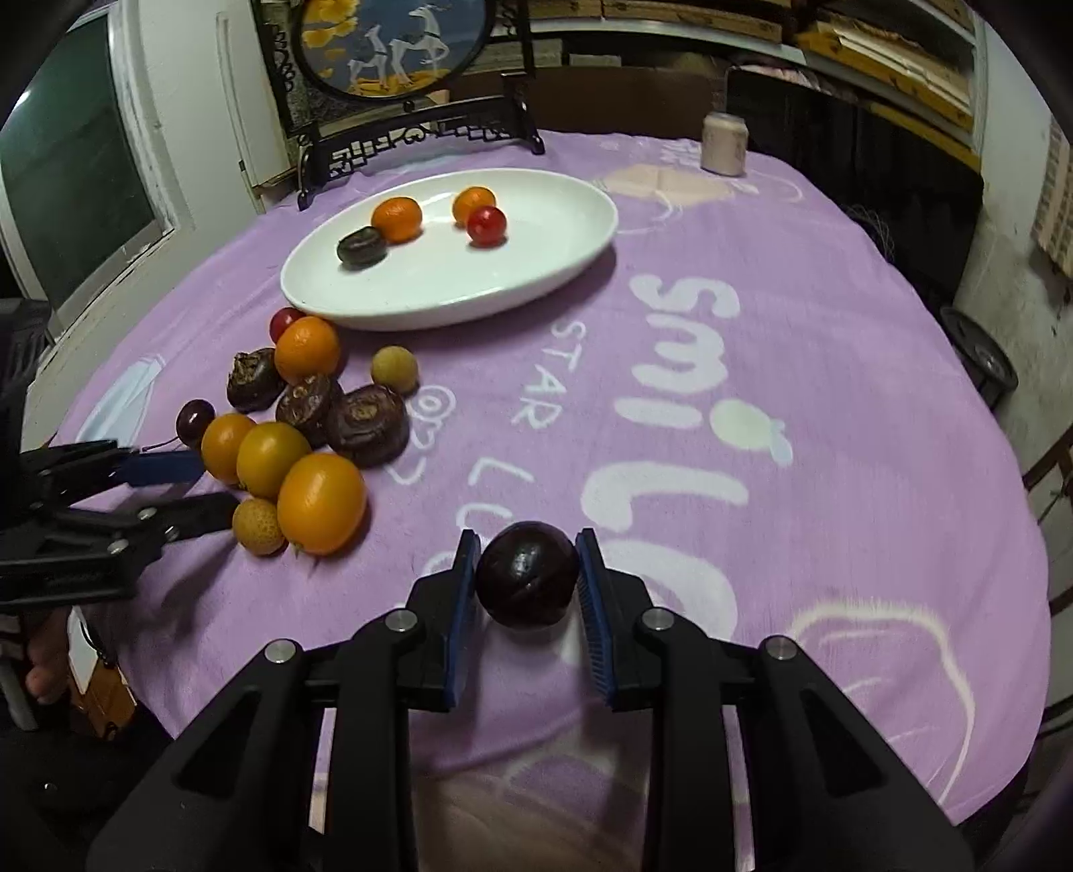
Can you estimate how wide the dark purple fruit @ x=526, y=574 actually is? No need to be exact.
From the image, the width of the dark purple fruit @ x=526, y=574 is estimated at 0.03 m.

Is the dark purple fruit @ x=526, y=574 nearer the camera than the small pale jar @ x=724, y=145, or is it the reverse?
Between the dark purple fruit @ x=526, y=574 and the small pale jar @ x=724, y=145, the lens is nearest to the dark purple fruit.

If you stretched a string from the dark purple fruit @ x=526, y=574 straight to the purple printed cloth @ x=805, y=403, how long would it be? No need to be exact.
Measured in 3D, the distance from the dark purple fruit @ x=526, y=574 to the purple printed cloth @ x=805, y=403 is 0.17 m.

